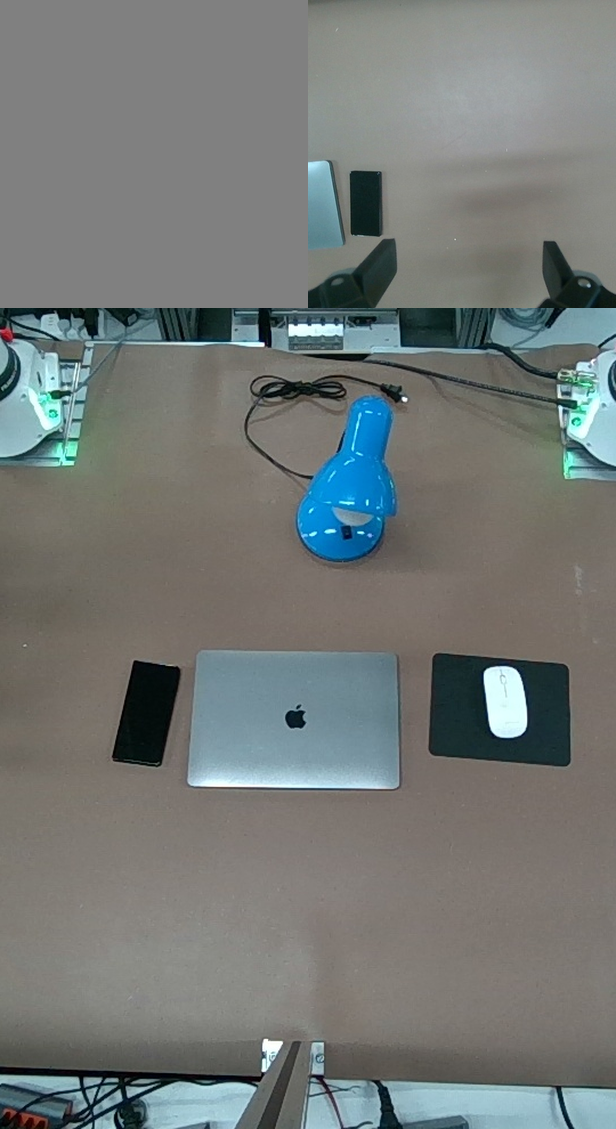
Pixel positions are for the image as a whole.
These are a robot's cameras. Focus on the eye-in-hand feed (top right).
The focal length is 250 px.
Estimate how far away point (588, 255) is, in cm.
61.2
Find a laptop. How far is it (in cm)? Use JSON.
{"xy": [308, 205], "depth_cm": 58.1}
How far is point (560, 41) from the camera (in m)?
0.550
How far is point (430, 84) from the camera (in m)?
0.560
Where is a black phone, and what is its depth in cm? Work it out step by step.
Position in the image: (366, 202)
Endpoints: (366, 171), (366, 236)
Size in the image = 236 - 171 = 65 px
Real size: about 15.8 cm
Distance = focal length * real size / size in the image = 250 * 15.8 / 65 = 60.8 cm
